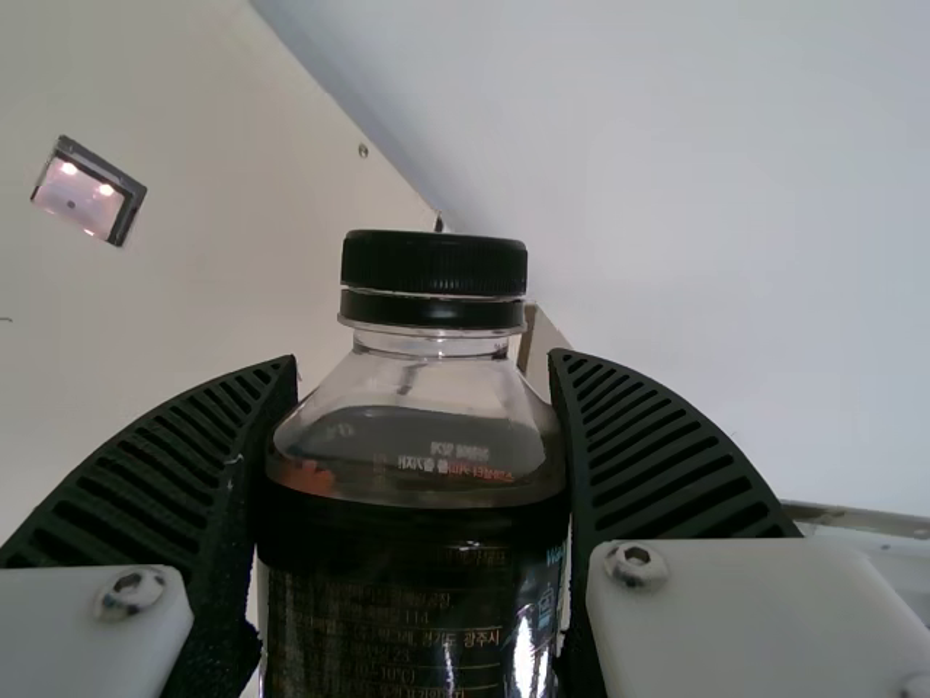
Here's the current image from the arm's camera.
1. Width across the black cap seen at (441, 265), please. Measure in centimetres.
About 1.6cm.
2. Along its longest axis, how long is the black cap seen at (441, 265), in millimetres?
About 35mm.
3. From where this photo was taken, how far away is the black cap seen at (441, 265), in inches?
About 3.9in.
